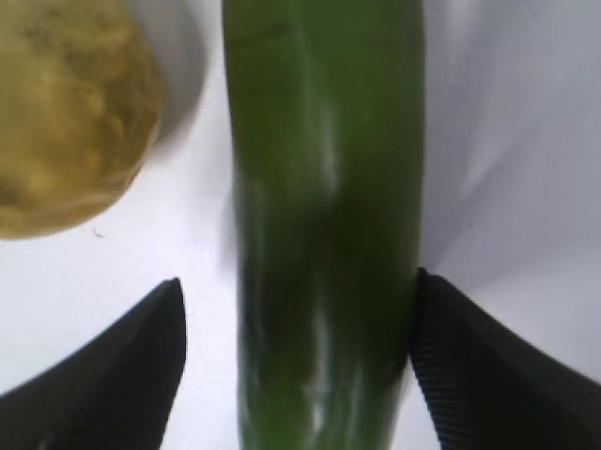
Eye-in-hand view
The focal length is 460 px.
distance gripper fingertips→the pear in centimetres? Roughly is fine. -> 7
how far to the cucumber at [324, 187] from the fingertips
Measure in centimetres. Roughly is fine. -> 5
